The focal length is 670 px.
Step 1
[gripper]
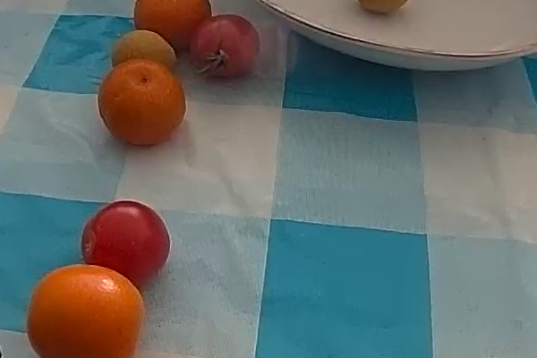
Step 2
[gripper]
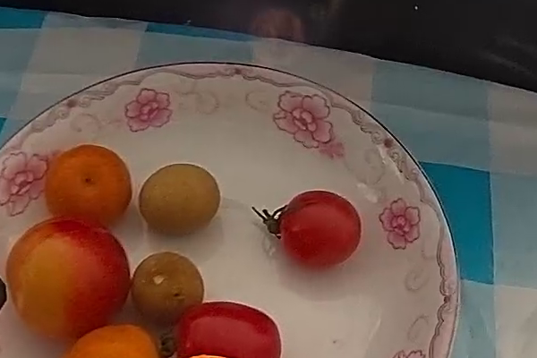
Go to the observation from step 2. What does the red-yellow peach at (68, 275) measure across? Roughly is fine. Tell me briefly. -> Probably around 4 cm.
